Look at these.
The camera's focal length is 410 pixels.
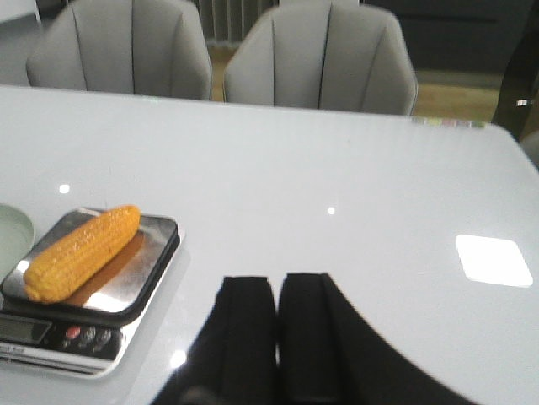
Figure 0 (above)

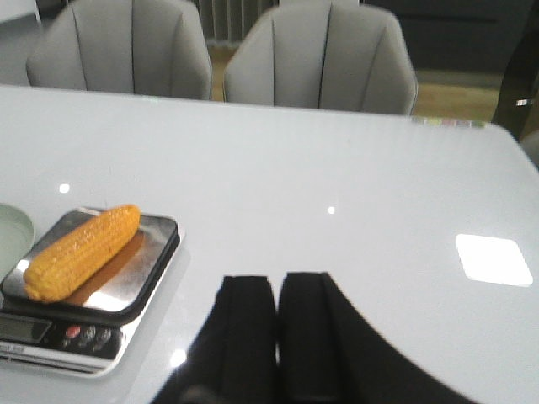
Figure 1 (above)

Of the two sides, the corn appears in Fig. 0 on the left.
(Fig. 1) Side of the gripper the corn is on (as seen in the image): left
